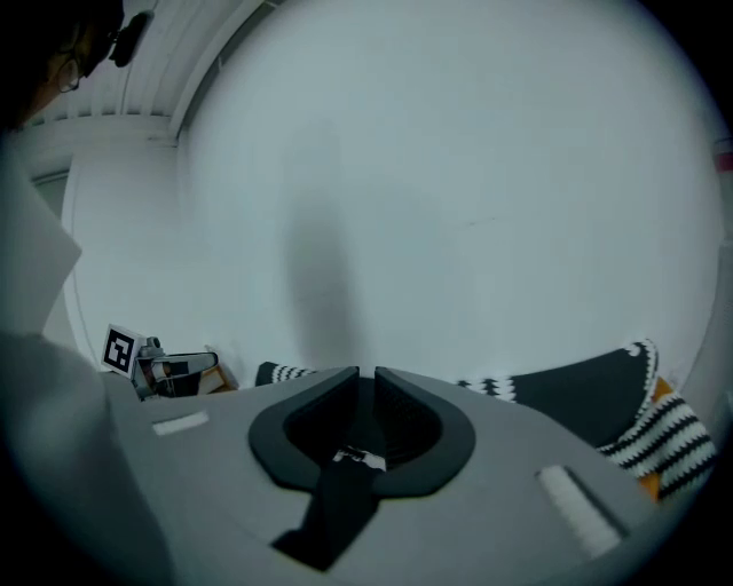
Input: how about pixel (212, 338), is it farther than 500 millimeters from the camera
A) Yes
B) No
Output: A
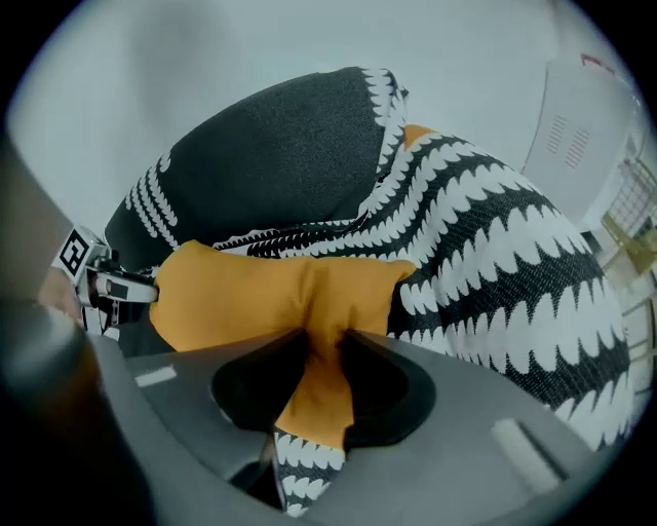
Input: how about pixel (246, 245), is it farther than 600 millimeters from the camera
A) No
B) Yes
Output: A
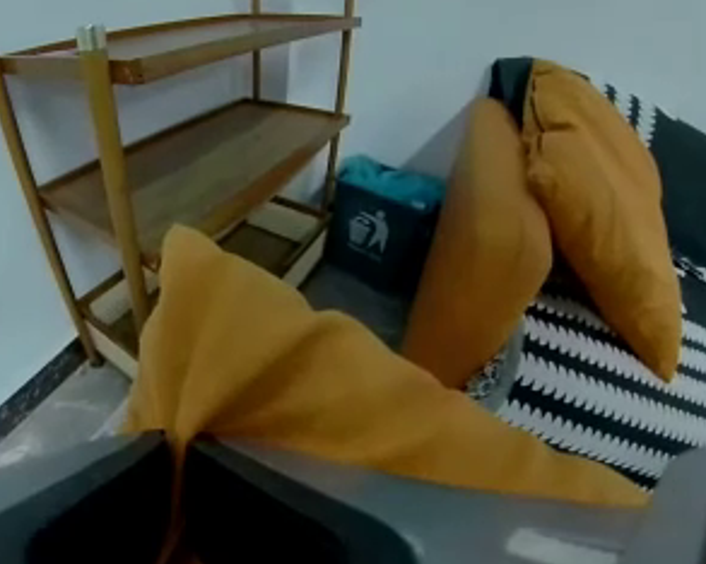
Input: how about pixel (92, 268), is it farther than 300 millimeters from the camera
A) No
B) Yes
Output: B
